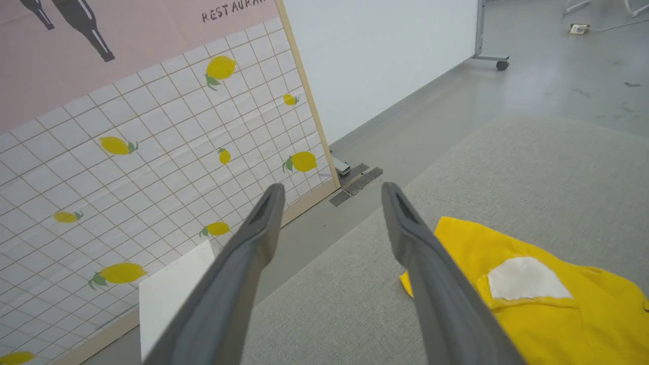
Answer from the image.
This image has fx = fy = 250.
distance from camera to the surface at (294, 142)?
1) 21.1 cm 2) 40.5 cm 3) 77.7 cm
3
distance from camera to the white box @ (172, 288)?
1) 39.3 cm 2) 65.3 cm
2
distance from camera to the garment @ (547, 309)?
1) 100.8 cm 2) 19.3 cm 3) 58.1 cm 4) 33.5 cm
2
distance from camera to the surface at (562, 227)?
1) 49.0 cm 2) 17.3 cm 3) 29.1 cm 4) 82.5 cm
3
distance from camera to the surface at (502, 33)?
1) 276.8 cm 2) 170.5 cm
2
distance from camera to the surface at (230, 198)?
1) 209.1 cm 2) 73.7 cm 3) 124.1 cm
2
